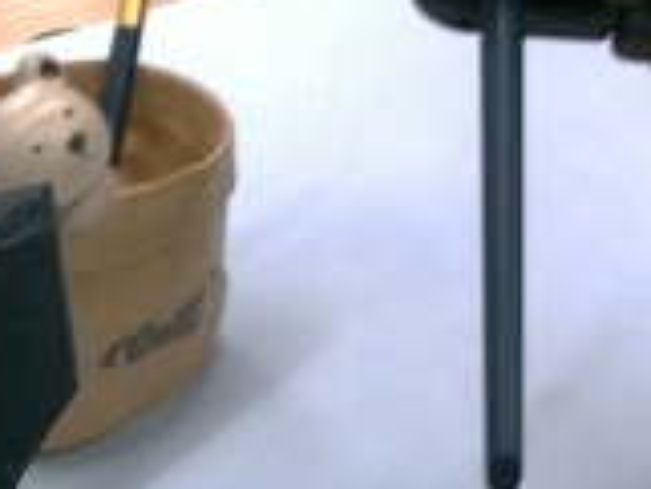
<question>I'm trying to tell which is farther from the camera, the spot at pixel (x=216, y=224) or the spot at pixel (x=329, y=90).</question>
<answer>The spot at pixel (x=329, y=90)</answer>
<question>Along the viewing direction, how far away is the spot at pixel (x=46, y=22)? Roughly is fine.</question>
<answer>492 millimeters</answer>
<question>I need to know: is the spot at pixel (x=293, y=438) over 200 millimeters from the camera?</question>
<answer>Yes</answer>
<question>quick check: the spot at pixel (x=442, y=167) or the spot at pixel (x=179, y=369) closer to cam?</question>
<answer>The spot at pixel (x=179, y=369)</answer>
<question>Find the depth of the spot at pixel (x=406, y=228). Roughly is fine.</question>
<answer>340 millimeters</answer>
